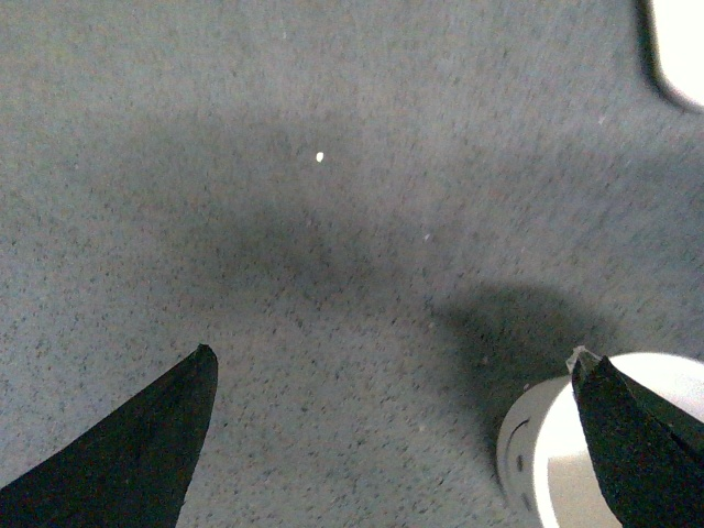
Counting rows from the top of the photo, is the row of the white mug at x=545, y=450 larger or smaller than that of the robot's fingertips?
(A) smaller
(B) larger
B

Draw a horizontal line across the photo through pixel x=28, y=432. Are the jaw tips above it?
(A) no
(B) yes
B

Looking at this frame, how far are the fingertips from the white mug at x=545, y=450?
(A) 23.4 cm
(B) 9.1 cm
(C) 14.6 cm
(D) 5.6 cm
B

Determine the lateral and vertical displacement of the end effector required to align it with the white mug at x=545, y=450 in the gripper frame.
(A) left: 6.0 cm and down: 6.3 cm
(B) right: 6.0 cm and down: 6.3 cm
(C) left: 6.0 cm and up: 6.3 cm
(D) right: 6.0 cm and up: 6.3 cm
B

